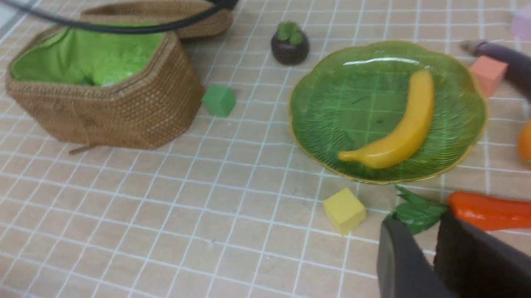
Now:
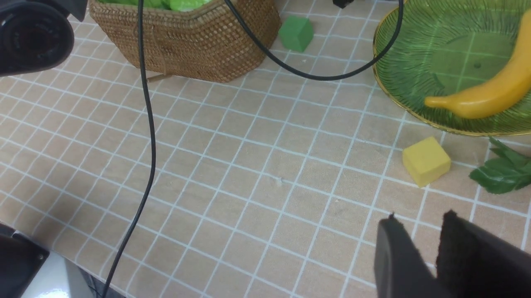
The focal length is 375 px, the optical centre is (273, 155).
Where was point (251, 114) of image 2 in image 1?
[179, 178]
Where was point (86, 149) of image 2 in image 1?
[3, 228]
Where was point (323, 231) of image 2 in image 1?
[256, 291]
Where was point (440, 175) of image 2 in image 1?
[359, 223]
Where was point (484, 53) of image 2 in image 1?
[384, 110]
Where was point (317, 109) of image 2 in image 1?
[243, 170]
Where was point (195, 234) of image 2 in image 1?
out of view
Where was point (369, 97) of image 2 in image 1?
[290, 155]
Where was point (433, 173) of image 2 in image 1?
[351, 221]
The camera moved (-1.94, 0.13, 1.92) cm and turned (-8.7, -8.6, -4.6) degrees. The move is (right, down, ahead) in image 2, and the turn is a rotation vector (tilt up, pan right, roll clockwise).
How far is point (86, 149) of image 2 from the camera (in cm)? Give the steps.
In image 1: (3, 228)
Lens distortion: small
With the camera's turn undone = (3, 228) rotated by (8.7, 8.6, 4.6) degrees = (81, 149)
Shift in x = 81 - 86 = -5 px, too small to triangulate
Depth by eye ≈ 60.1 cm
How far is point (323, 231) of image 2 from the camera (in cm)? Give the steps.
In image 1: (256, 291)
Lens distortion: small
With the camera's turn undone = (256, 291) rotated by (8.7, 8.6, 4.6) degrees = (304, 230)
Shift in x = 304 - 323 = -19 px
Pixels from centre = 304 - 273 = 31 px
Depth = (focal length × move right - pixels from centre × move ahead) / shift = (375 × (-1.94) - 31 × 1.92) / (-19) = (-727.5 - 59.52) / (-19) = -787.02 / (-19) = 41.4 cm
